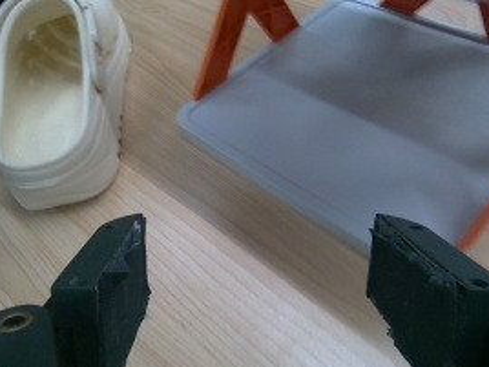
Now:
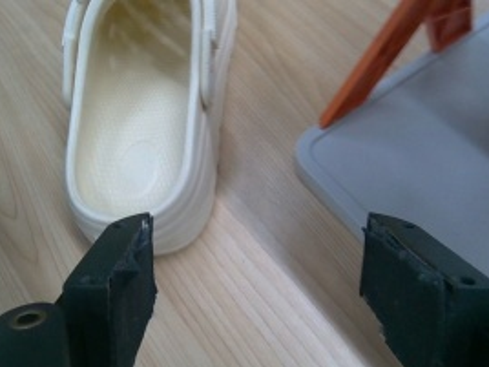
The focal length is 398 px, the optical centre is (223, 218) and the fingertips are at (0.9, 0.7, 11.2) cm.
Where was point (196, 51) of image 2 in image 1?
[84, 50]
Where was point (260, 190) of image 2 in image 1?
[155, 152]
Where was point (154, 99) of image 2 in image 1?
[64, 99]
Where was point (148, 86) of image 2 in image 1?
[59, 92]
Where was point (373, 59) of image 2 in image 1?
[215, 43]
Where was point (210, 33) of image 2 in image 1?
[93, 36]
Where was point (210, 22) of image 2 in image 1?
[92, 28]
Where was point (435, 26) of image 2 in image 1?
[261, 20]
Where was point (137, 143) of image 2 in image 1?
[52, 128]
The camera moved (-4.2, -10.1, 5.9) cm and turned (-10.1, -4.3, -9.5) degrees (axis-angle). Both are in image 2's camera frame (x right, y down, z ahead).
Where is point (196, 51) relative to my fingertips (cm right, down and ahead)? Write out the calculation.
Same point in image 1: (84, 50)
Lens distortion: small
Without the rotation = (84, 50) rotated by (10.1, 4.3, 9.5) degrees = (142, -56)
Disparity in y = -56 - 51 = -107 px
Pixels from centre = -56 - 218 = -274 px
Depth = (focal length * move down - pixels from centre * move ahead) / disparity = (398 * (-10.1) - (-274) * 5.9) / (-107) = (-4019.8 - (-1616.6)) / (-107) = -2403.2 / (-107) = 22.5 cm
Right of the camera = (x - centre x) * depth / focal length = (196 - 223) * 22.5 / 398 = -1.5 cm
Down from the camera = (y - centre y) * depth / focal length = (51 - 218) * 22.5 / 398 = -9.4 cm
From the fingertips = (right, down, depth) - fingertips = (-1.5, -9.4, 22.5) - (0.9, 0.7, 11.2) = (-2.4, -10.1, 11.3) cm
If I closed now, would that point be between the fingertips? no
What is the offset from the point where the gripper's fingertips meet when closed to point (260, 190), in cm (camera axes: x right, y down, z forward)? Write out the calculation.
Same point in image 1: (155, 152)
Lens distortion: small
Without the rotation = (155, 152) rotated by (10.1, 4.3, 9.5) degrees = (201, 70)
Disparity in y = 70 - 190 = -120 px
Pixels from centre = 70 - 218 = -148 px
Depth = (focal length * move down - pixels from centre * move ahead) / disparity = (398 * (-10.1) - (-148) * 5.9) / (-120) = (-4019.8 - (-873.2)) / (-120) = -3146.6 / (-120) = 26.2 cm
Right of the camera = (x - centre x) * depth / focal length = (260 - 223) * 26.2 / 398 = 2.4 cm
Down from the camera = (y - centre y) * depth / focal length = (190 - 218) * 26.2 / 398 = -1.8 cm
From the fingertips = (right, down, depth) - fingertips = (2.4, -1.8, 26.2) - (0.9, 0.7, 11.2) = (1.5, -2.5, 15.0) cm
If I closed now, would that point be between the fingertips? no
